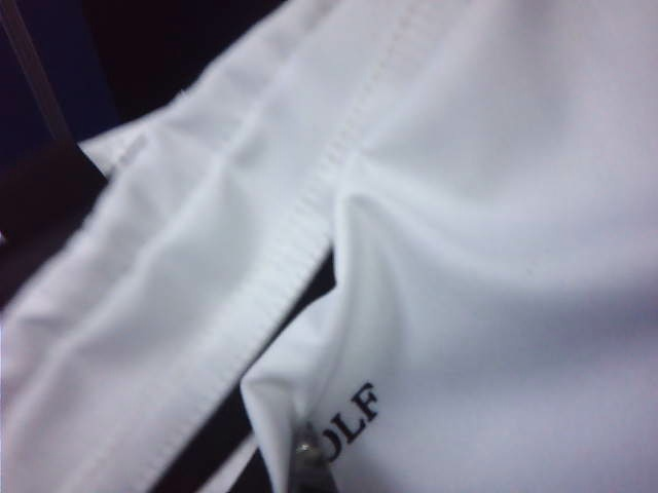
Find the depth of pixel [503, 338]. 5.3 inches.
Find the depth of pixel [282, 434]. 3.5 inches.
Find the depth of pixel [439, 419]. 5.3 inches.
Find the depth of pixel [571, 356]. 5.2 inches.
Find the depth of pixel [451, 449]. 5.2 inches.
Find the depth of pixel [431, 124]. 5.8 inches.
